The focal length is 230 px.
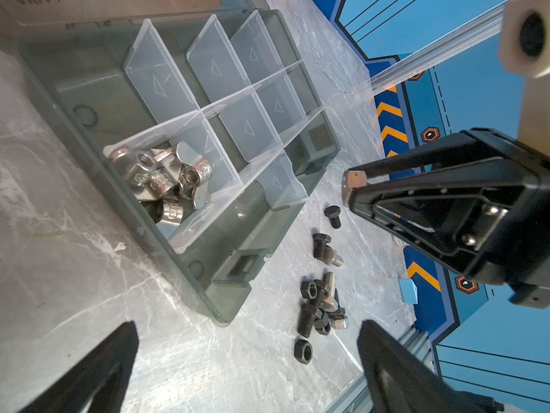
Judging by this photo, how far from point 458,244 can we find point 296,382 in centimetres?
22.5

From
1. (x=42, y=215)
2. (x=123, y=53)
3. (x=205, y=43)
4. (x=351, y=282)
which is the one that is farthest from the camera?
(x=351, y=282)

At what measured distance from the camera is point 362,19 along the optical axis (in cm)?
60.8

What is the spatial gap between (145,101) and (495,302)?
0.831 m

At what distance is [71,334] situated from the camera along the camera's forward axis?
131mm

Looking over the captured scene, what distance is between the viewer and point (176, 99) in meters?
0.169

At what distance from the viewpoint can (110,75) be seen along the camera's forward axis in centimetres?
17.0

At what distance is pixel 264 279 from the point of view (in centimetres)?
26.4

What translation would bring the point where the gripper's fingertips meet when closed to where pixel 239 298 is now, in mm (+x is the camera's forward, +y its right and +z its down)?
(83, -17, 16)

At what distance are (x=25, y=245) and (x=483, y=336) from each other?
2.870 feet

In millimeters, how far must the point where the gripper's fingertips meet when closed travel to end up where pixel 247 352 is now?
162

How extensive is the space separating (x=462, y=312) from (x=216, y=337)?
716 millimetres

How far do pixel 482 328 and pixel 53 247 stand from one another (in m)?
0.859

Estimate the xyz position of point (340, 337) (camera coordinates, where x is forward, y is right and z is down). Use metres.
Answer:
(0.364, 0.096, 0.184)

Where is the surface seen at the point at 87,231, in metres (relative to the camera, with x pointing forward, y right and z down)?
(0.145, -0.130, 0.016)

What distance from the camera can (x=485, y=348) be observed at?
63.1 centimetres

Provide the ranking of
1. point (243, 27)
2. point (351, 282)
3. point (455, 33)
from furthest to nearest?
point (455, 33) > point (351, 282) > point (243, 27)

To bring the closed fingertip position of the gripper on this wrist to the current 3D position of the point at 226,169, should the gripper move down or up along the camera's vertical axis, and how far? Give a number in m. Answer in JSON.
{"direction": "up", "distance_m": 0.077}

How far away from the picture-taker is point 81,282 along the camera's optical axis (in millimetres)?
139

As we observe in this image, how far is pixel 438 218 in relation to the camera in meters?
0.166

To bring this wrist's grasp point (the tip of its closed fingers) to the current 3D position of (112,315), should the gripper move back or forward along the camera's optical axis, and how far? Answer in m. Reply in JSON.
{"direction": "forward", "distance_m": 0.055}

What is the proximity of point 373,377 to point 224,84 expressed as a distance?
0.780 ft

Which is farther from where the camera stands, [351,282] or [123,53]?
[351,282]

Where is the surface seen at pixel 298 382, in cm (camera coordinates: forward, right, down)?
(27.8, 2.5, 19.2)

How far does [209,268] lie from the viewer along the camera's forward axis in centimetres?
21.1

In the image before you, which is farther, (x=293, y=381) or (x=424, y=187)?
(x=293, y=381)

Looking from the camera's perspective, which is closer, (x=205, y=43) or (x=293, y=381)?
(x=205, y=43)
